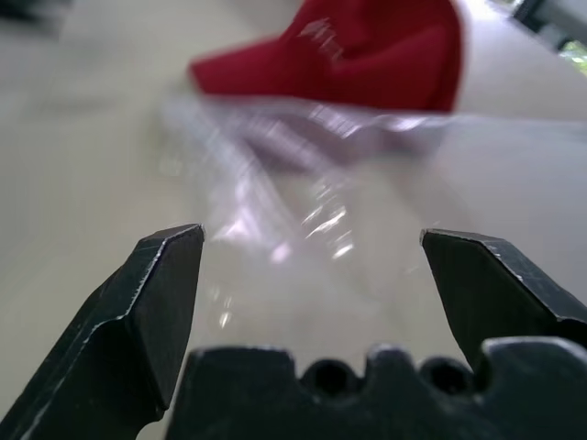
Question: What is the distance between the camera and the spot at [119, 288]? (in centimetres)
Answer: Approx. 6.3 centimeters

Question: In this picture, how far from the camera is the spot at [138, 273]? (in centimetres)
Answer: Approx. 6.6 centimeters

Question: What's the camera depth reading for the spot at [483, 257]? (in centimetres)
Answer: Approx. 7.3 centimeters

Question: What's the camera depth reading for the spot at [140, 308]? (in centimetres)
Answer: Approx. 6.0 centimeters

